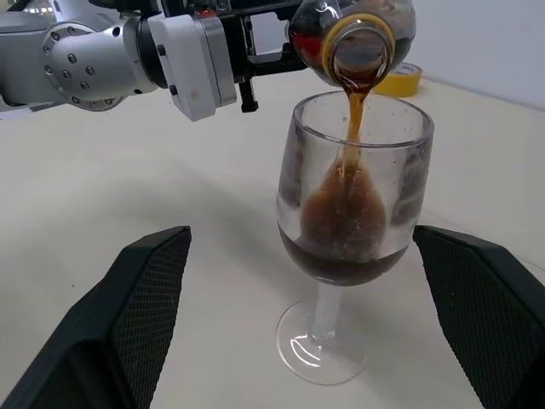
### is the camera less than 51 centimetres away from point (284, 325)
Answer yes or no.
yes

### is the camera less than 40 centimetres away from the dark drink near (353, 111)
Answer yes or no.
yes

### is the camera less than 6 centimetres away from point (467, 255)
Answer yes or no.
no

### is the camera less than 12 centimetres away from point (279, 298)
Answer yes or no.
no

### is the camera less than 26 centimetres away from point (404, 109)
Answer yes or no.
yes

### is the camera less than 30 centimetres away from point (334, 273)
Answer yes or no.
yes

